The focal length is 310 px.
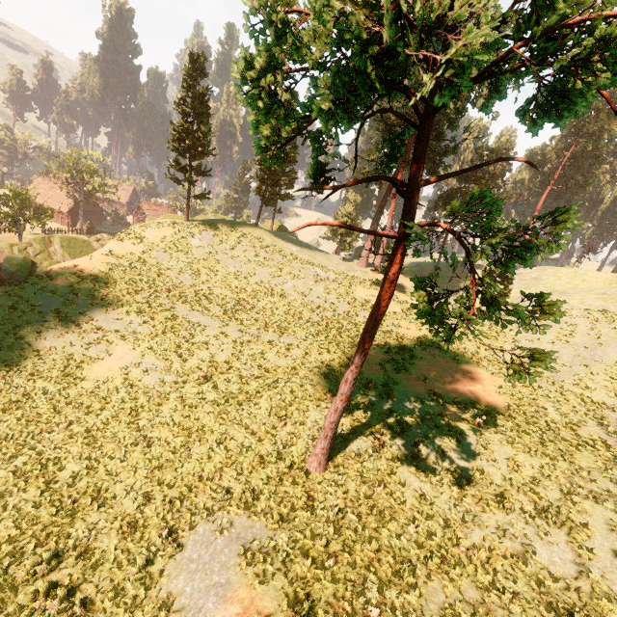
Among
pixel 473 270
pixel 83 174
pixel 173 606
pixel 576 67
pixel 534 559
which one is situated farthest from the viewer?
pixel 83 174

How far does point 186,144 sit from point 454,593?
3805 centimetres

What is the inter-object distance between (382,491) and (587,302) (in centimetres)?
4457

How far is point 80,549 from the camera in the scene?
389 inches

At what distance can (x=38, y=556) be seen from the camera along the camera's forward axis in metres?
9.88

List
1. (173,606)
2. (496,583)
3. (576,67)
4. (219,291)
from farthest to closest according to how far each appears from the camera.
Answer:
(219,291) → (496,583) → (173,606) → (576,67)

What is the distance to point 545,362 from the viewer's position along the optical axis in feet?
20.1

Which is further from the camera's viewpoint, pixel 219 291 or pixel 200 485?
pixel 219 291

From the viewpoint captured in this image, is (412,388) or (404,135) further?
(412,388)

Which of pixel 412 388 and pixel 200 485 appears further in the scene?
pixel 412 388

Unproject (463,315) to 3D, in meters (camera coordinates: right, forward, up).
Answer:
(3.36, 6.71, -0.16)

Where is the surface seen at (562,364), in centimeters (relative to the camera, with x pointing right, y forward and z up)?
(1768, 2147, -392)

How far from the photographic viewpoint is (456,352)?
2306cm

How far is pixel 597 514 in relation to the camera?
10781 millimetres

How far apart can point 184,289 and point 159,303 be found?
14.3ft

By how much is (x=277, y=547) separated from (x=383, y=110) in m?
13.1

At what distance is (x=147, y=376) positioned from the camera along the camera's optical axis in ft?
59.2

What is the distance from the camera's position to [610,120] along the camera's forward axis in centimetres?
5641

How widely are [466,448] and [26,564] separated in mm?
16260

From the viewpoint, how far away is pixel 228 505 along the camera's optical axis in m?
11.4

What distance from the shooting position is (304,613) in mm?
7754

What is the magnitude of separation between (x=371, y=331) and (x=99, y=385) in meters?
16.1

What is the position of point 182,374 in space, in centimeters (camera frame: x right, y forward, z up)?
(-729, 1788, -383)
